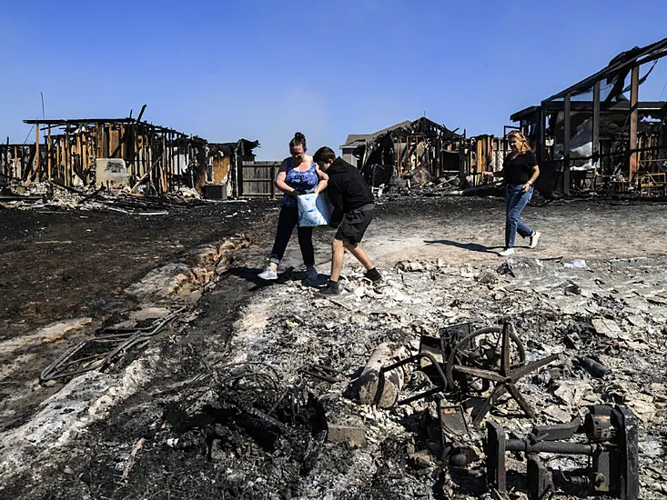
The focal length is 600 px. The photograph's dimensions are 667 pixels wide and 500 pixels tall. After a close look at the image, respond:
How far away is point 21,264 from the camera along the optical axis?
8350 mm

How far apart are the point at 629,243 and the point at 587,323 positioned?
10.8 ft

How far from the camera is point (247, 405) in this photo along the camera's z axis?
3752 millimetres

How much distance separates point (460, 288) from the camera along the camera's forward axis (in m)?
6.19

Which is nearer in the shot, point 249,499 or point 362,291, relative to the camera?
point 249,499

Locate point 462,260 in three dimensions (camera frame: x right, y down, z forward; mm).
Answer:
(1561, 127, 7233)

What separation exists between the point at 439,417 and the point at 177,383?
2.03 meters

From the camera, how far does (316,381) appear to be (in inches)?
163

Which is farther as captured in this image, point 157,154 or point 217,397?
point 157,154

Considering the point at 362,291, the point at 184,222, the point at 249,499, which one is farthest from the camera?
the point at 184,222

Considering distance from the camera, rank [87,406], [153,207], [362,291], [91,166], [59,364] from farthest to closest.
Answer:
[91,166]
[153,207]
[362,291]
[59,364]
[87,406]

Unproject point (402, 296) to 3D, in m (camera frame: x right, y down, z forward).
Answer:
(0.69, 0.47, 5.97)

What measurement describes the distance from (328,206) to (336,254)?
0.59 meters

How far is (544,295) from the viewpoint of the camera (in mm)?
5867

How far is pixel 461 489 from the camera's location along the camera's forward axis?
2954 millimetres

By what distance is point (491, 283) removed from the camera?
6.27 m

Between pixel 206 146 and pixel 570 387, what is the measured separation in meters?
26.4

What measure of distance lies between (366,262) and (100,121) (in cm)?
1996

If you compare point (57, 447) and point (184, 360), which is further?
point (184, 360)

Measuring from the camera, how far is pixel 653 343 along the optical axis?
4.83 metres

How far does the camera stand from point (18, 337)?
208 inches

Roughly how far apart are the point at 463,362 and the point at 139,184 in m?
21.5

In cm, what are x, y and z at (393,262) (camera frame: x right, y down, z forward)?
(74, 15, 732)
